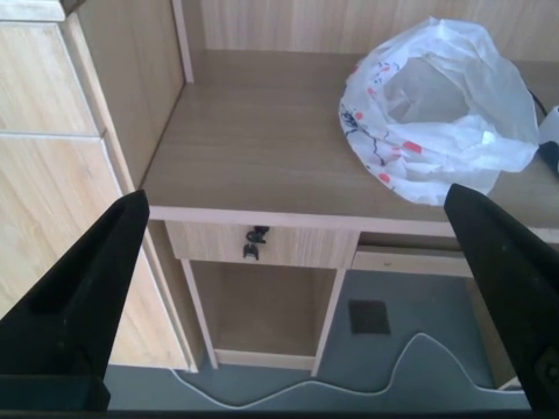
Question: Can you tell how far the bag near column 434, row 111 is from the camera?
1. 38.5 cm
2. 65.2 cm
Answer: 2

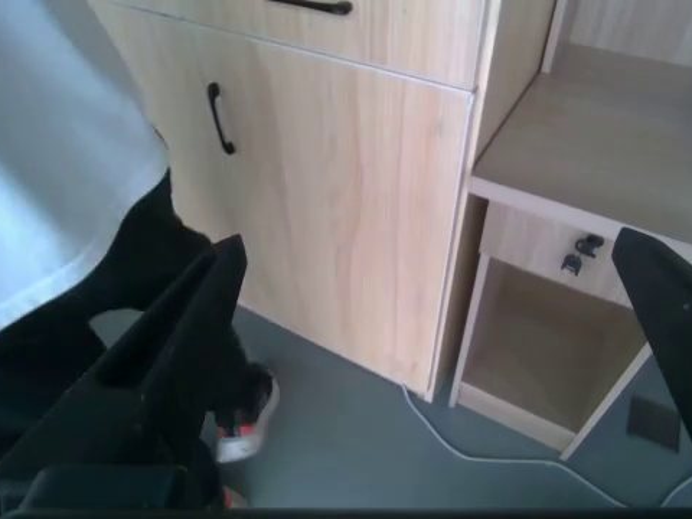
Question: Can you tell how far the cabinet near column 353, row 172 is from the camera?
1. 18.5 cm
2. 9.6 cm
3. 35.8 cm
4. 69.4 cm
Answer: 4

